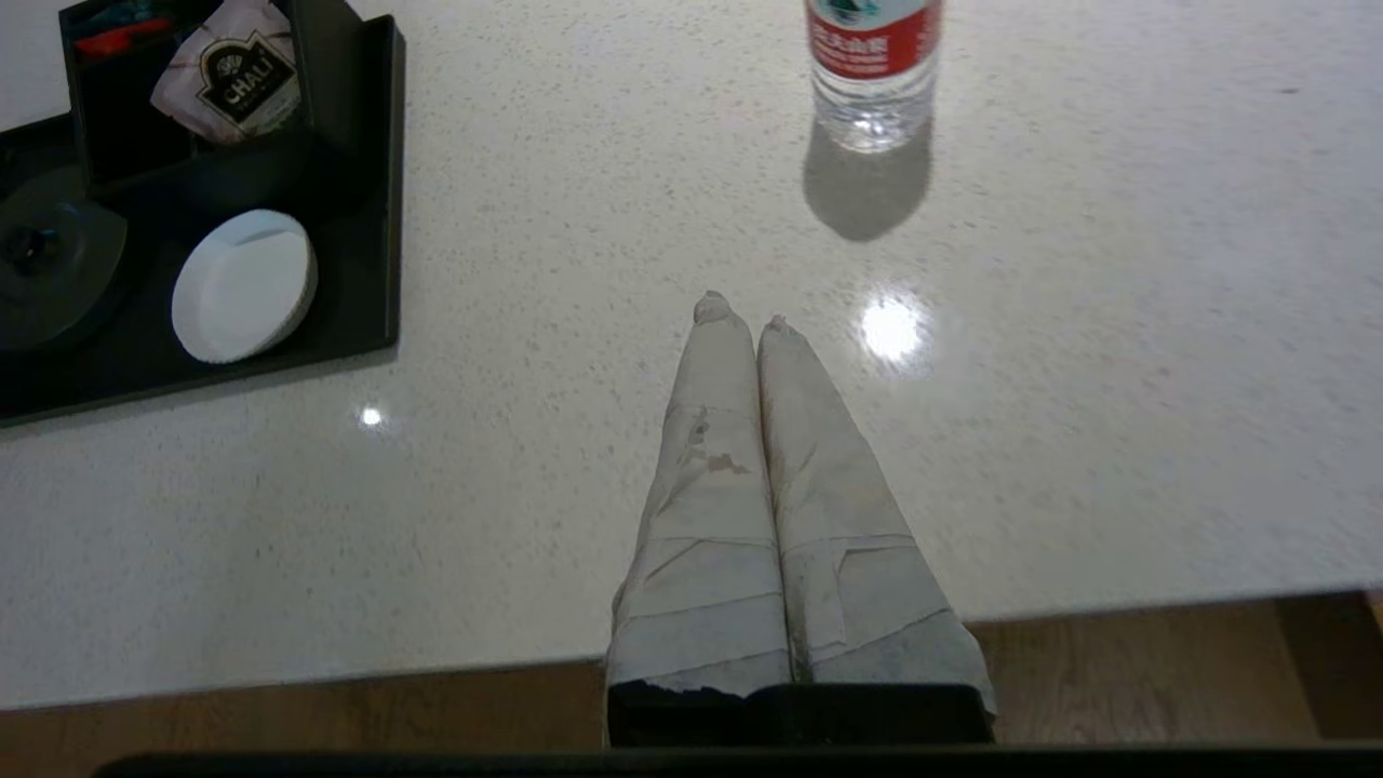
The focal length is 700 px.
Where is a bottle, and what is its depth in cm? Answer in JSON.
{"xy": [871, 36], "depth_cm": 29.5}
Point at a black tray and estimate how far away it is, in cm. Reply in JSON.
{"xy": [132, 363], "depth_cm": 45.5}
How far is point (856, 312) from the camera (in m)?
0.352
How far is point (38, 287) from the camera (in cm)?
46.4
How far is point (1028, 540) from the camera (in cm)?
30.5
